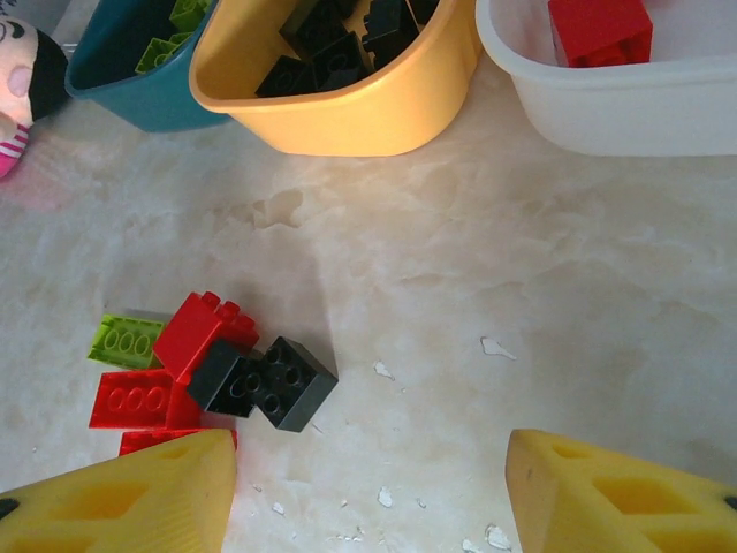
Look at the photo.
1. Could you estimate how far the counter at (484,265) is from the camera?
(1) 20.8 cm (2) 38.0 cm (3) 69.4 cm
(1) 20.8 cm
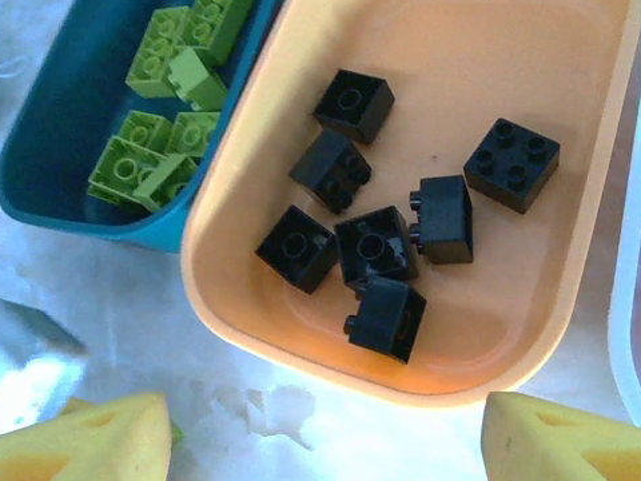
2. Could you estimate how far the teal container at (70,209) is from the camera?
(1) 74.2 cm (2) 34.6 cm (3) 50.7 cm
(2) 34.6 cm
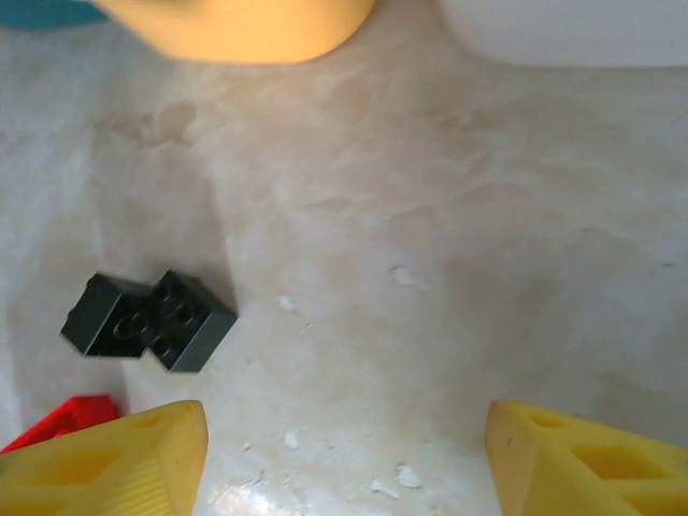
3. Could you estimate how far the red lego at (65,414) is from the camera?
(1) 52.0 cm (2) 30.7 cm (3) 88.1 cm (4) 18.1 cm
(4) 18.1 cm
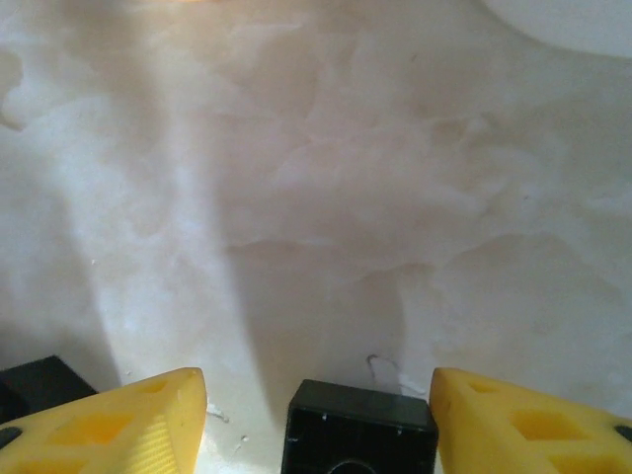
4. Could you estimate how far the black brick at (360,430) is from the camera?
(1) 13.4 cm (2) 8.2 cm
(2) 8.2 cm
